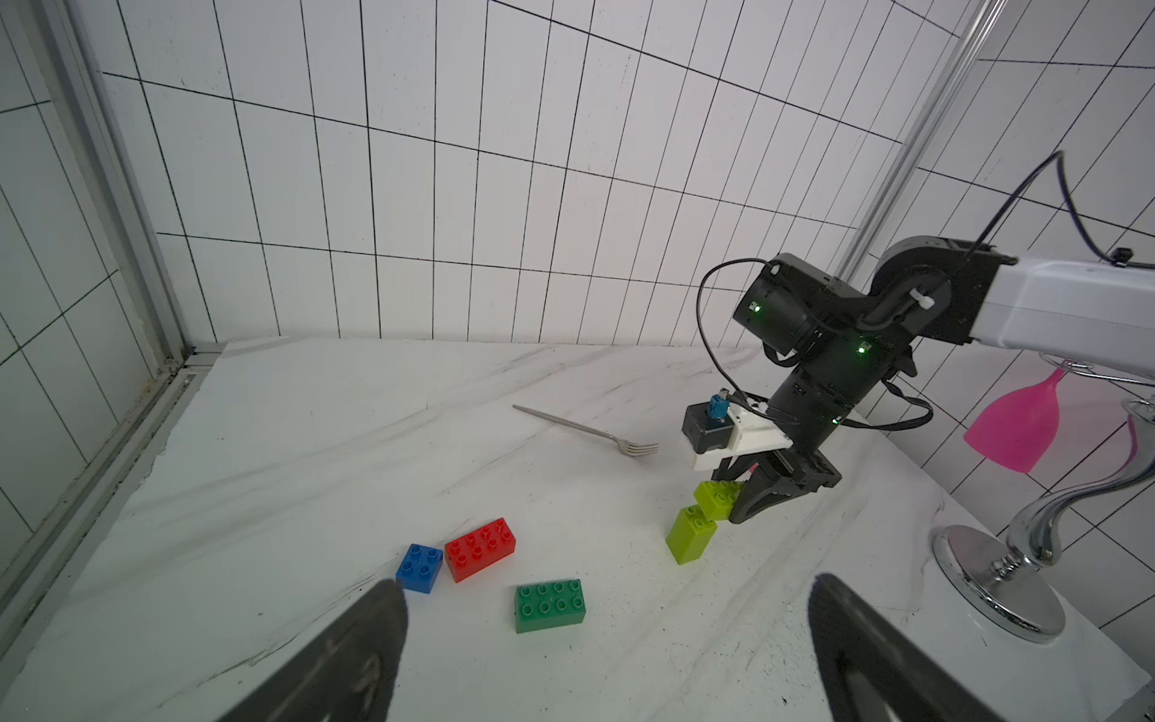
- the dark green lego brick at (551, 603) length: 2.5 inches
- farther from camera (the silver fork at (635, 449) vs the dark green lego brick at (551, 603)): the silver fork
